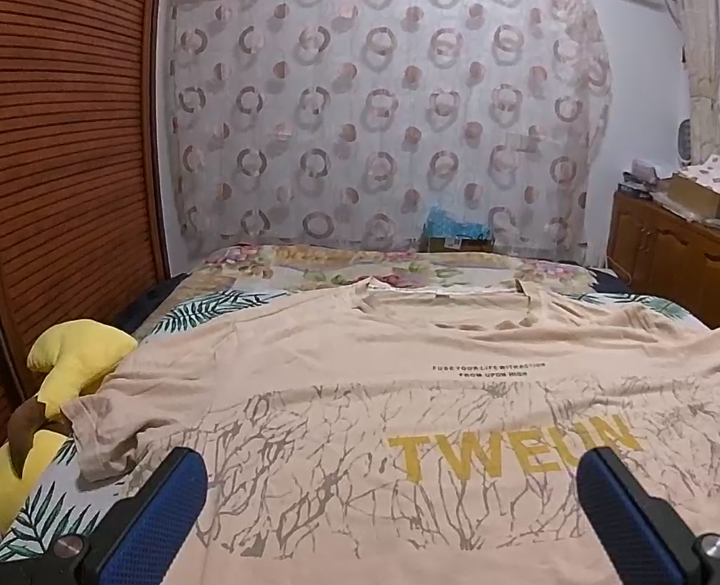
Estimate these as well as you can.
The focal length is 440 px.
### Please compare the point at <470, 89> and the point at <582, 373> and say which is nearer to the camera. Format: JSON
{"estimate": "point at <582, 373>"}

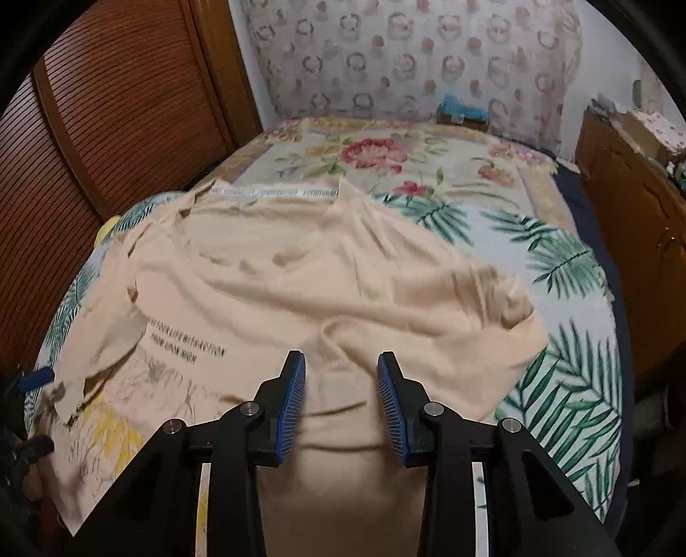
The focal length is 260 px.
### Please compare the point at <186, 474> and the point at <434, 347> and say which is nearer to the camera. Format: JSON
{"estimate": "point at <186, 474>"}

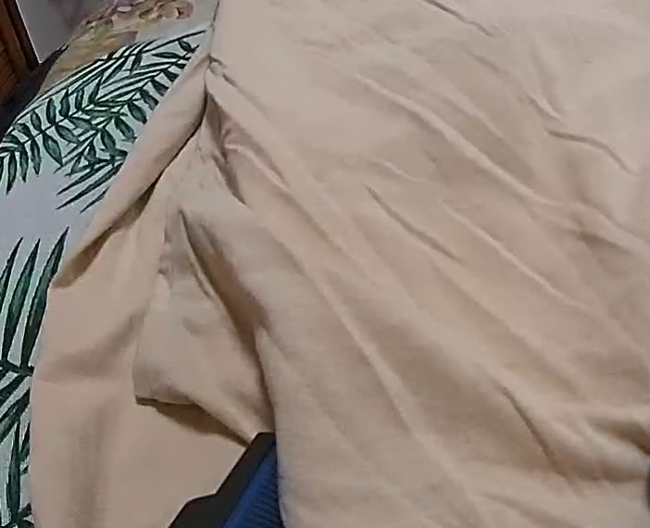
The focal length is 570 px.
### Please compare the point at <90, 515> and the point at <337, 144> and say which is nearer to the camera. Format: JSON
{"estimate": "point at <90, 515>"}

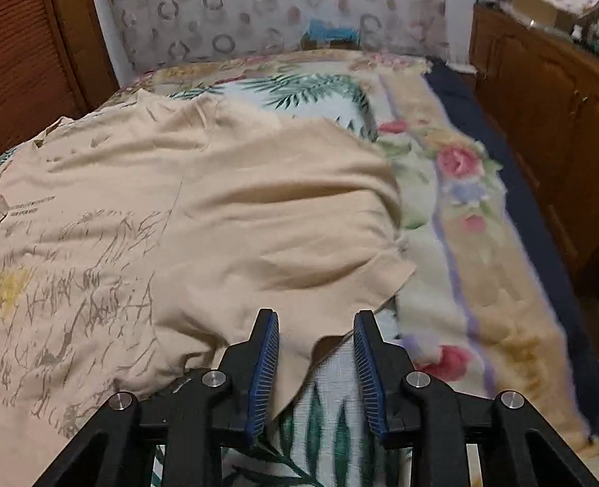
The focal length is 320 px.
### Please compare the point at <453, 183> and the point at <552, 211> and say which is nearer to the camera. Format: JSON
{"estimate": "point at <453, 183>"}

